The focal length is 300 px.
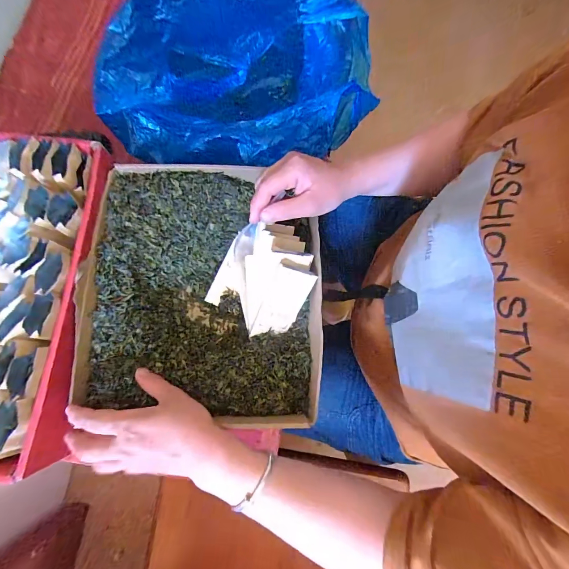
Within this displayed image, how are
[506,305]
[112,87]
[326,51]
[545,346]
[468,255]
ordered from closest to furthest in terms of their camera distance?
[545,346] → [506,305] → [468,255] → [112,87] → [326,51]

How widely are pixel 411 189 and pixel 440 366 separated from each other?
255mm

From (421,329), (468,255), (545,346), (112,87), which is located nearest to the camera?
(545,346)

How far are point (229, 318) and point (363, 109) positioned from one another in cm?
38.7

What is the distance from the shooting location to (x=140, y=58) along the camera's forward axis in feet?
1.335

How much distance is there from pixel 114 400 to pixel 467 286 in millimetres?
393

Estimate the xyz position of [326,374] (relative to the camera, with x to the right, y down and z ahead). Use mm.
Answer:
(67, 143, 479)

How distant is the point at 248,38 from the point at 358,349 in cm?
49.9

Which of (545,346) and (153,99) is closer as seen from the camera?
(545,346)

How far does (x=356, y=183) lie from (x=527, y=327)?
0.240 meters

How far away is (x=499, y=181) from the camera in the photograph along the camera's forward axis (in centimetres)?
23.0

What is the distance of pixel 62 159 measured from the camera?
0.376 meters

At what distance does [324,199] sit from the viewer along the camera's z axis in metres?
0.352

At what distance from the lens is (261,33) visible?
1.498 feet

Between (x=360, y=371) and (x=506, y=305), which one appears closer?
(x=506, y=305)

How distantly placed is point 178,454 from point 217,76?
0.520m

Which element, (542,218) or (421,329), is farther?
(421,329)

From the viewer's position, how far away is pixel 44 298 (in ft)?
1.118

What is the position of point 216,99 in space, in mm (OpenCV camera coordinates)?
(-110, -301, 496)

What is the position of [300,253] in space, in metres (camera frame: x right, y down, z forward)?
(0.021, -0.039, 0.386)

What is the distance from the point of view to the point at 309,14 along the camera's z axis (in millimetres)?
432

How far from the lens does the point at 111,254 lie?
38.4cm

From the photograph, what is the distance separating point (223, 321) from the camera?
43.9cm
